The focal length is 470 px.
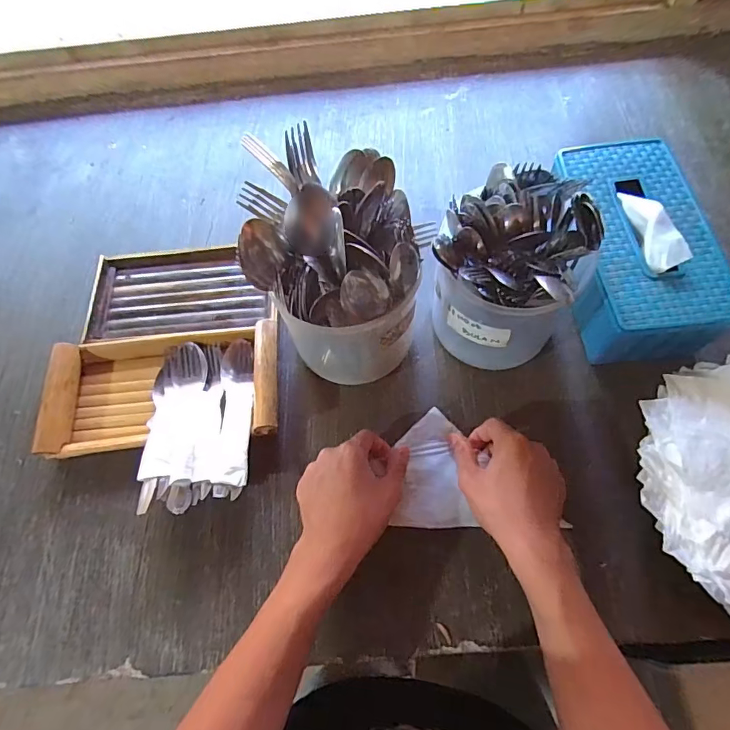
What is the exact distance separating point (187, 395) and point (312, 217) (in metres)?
0.243

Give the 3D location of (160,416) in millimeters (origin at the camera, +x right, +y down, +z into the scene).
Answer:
(-213, 54, 488)

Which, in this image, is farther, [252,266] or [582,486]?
[582,486]

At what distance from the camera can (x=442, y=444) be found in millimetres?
481

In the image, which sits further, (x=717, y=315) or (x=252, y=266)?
(x=717, y=315)

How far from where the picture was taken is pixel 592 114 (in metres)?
0.668

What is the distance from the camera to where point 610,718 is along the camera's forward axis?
1.034 ft

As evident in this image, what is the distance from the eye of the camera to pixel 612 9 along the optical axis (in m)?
0.694

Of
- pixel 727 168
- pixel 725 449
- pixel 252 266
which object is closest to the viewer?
pixel 252 266

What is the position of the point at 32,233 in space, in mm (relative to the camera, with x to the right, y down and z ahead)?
(-451, -178, 633)

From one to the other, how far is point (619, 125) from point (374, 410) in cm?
54.0

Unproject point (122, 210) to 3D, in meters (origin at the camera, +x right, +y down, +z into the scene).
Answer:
(-0.328, -0.208, 0.632)

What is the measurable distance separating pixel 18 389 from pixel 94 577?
0.243m

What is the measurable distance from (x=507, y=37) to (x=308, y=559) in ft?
2.608

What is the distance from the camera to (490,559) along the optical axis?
434 millimetres

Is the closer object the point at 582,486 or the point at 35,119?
the point at 582,486

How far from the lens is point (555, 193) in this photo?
40.7 centimetres

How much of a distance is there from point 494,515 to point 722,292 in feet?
1.006

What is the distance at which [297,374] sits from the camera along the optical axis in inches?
20.58

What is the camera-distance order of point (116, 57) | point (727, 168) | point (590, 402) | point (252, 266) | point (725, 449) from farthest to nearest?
point (116, 57) > point (727, 168) > point (590, 402) > point (725, 449) > point (252, 266)

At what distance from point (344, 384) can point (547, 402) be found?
21.8cm

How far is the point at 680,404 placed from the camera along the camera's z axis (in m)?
0.437

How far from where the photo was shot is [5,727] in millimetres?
1234
